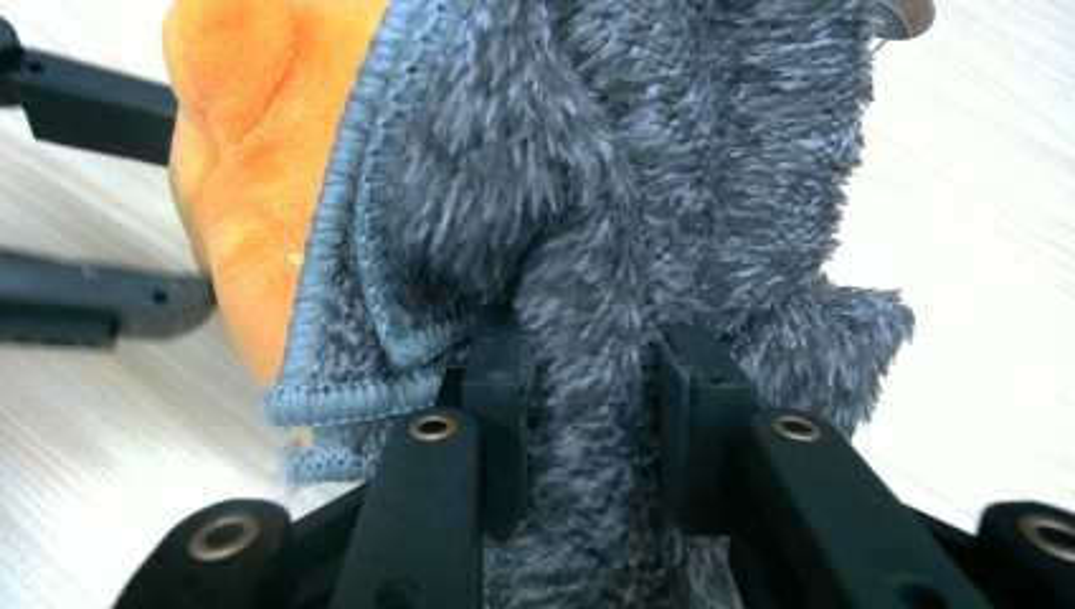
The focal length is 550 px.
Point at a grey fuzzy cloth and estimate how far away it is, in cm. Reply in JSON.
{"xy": [609, 191], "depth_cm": 8.4}
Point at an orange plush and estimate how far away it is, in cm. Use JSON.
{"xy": [257, 153], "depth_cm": 10.2}
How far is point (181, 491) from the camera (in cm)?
17.7
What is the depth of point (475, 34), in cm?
7.8
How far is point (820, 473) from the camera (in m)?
0.061
